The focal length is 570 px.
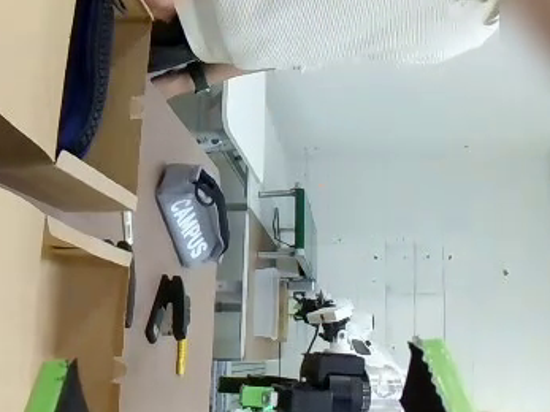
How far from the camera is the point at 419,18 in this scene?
83.8cm

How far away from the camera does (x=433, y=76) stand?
3083mm

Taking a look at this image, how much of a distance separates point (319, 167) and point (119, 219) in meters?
3.23

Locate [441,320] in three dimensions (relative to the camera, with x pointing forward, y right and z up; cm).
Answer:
(340.1, 103.3, -69.8)

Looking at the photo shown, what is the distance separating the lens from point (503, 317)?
3298mm

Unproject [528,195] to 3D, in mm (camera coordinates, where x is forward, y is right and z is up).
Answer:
(3517, 1660, 72)

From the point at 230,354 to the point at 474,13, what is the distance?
61.64 inches

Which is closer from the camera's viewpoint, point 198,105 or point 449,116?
point 198,105

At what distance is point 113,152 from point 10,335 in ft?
0.97

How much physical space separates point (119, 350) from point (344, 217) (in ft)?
10.73

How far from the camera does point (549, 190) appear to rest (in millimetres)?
3494

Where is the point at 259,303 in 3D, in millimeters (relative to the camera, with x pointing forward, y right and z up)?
(2300, -61, -393)

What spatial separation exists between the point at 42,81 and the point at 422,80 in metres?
2.98

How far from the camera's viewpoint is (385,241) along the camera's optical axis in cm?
365.2

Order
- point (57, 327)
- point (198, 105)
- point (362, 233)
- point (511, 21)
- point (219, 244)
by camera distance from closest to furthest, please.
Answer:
point (57, 327) < point (511, 21) < point (219, 244) < point (198, 105) < point (362, 233)

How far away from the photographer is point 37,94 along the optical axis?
0.38 m

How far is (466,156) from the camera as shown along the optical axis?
3.70 metres

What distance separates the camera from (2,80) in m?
0.32

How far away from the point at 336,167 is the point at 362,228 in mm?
470

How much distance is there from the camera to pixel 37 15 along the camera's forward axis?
366 millimetres

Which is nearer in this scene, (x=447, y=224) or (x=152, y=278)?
(x=152, y=278)

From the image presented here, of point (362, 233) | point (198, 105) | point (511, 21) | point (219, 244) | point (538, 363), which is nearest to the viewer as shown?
point (511, 21)
